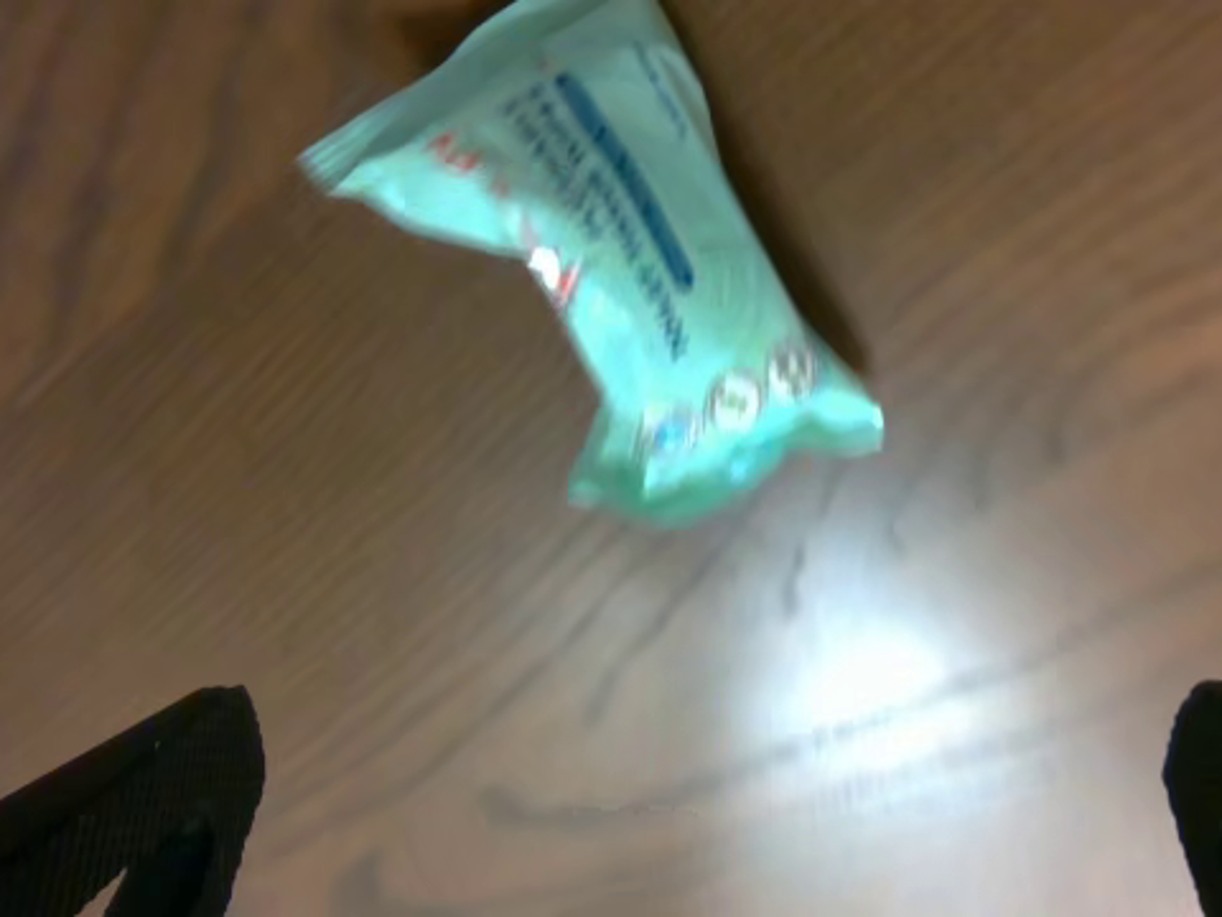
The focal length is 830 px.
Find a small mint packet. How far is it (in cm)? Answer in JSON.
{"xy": [617, 281], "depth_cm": 16.7}
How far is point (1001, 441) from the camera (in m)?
0.223
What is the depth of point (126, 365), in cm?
23.3
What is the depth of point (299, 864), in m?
0.300
